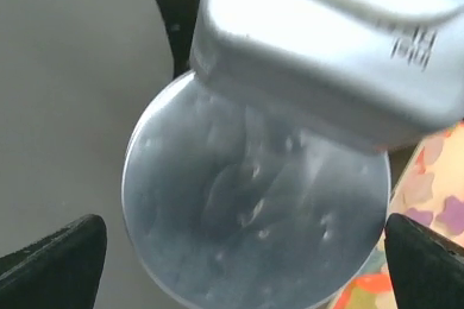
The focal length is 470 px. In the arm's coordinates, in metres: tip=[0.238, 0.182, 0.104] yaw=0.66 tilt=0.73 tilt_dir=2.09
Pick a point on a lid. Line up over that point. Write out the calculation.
Lid: pixel (220, 266)
Spot straight below the gripper: (244, 232)
Offset right in the image ~ -0.008 m
Offset up in the image ~ -0.008 m
Image right, in the arm's axes = (cos(yaw), sin(yaw)) = (cos(0.66), sin(0.66)) = (0.790, 0.613)
Image up, in the arm's axes = (-sin(yaw), cos(yaw)) = (-0.613, 0.790)
Move = offset right * image right + offset up * image up = -0.008 * (0.790, 0.613) + (-0.008) * (-0.613, 0.790) = (-0.001, -0.011) m
New position = tip + move = (0.238, 0.182) + (-0.001, -0.011) = (0.237, 0.171) m
Distance to move = sqrt((-0.001)**2 + (-0.011)**2) = 0.011 m
Lined up to begin with (within 0.02 m)? 0.011 < 0.02, so yes
